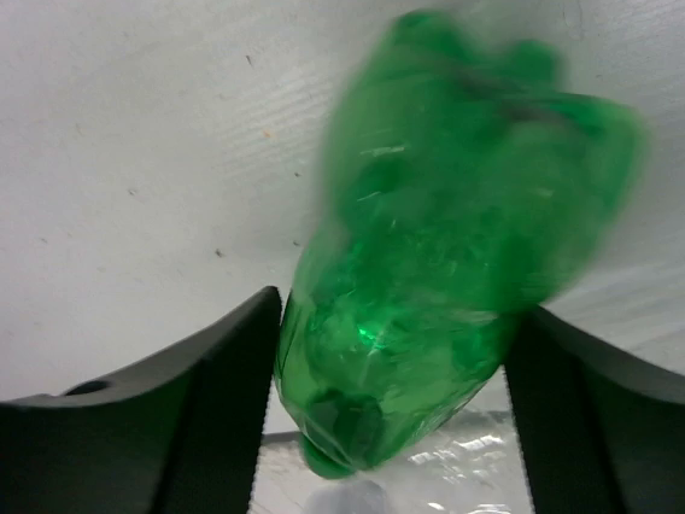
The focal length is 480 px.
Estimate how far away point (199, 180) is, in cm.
15.0
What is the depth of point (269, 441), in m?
0.25
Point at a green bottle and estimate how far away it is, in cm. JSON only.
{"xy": [478, 181], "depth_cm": 9.5}
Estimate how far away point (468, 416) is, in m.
0.21
